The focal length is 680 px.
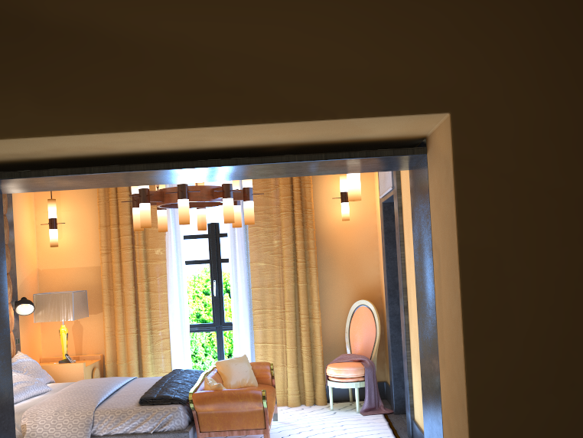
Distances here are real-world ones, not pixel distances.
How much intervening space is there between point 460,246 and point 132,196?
3.62 m

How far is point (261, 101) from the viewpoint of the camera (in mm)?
2963

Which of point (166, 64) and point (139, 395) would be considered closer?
point (166, 64)

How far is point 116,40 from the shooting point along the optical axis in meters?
2.99

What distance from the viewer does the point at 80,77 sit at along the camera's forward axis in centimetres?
298

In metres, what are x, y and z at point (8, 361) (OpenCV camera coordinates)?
(-1.68, 0.85, 3.99)

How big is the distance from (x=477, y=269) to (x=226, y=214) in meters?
2.90

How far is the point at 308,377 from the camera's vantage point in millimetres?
7400

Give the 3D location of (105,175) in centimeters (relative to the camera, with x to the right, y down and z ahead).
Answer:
(-97, -23, 359)

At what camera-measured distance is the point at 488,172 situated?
115 inches

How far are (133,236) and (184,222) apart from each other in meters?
2.47

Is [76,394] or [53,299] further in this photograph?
[53,299]

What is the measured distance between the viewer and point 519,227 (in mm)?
2911

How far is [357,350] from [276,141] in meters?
4.46

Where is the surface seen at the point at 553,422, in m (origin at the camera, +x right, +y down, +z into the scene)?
(1.12, 0.87, 2.85)

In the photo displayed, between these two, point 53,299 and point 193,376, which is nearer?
point 193,376

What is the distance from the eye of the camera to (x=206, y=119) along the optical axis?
2961 mm

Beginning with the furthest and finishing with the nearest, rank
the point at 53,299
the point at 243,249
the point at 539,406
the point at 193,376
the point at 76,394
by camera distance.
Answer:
the point at 243,249 > the point at 53,299 > the point at 193,376 > the point at 76,394 > the point at 539,406

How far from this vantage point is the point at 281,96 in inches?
117

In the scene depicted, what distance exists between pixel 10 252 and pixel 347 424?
3821 millimetres

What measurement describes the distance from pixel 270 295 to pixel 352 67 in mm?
4850

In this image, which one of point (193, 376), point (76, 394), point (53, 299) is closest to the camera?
point (76, 394)

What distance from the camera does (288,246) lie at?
749cm
